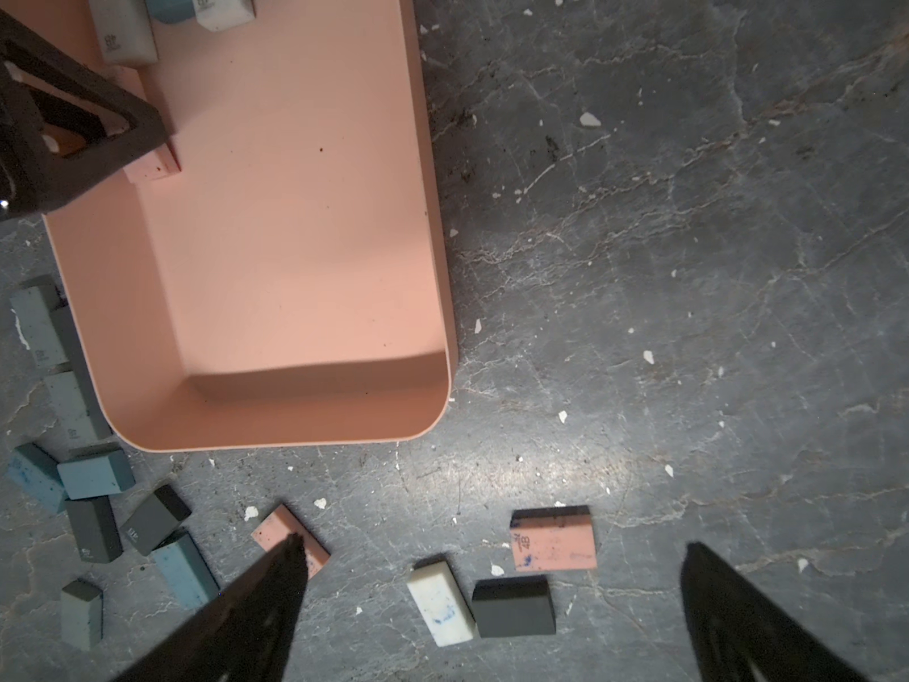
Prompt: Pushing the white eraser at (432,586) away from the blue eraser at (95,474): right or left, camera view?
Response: right

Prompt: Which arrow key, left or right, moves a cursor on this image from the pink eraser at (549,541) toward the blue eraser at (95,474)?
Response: left

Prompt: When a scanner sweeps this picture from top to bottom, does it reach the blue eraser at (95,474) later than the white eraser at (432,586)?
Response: no

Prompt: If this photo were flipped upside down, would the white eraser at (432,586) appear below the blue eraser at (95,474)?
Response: no

